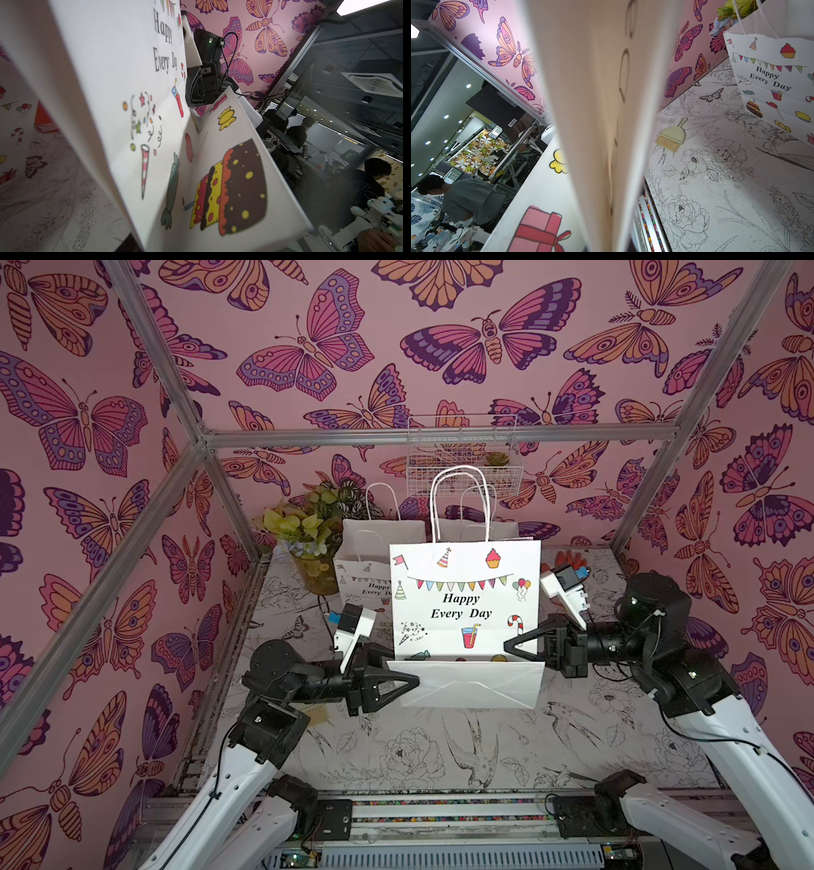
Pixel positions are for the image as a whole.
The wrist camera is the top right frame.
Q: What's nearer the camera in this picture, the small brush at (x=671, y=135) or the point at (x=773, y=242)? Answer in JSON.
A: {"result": "point at (x=773, y=242)"}
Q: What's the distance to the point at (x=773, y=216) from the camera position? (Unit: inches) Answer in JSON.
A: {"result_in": 11.8}
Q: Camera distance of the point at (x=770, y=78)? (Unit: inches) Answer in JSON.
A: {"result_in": 11.8}
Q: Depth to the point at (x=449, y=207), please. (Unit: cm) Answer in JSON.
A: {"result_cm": 183.7}
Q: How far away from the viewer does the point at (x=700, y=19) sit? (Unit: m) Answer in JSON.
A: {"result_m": 0.655}
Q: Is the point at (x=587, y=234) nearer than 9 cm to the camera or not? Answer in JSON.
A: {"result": true}
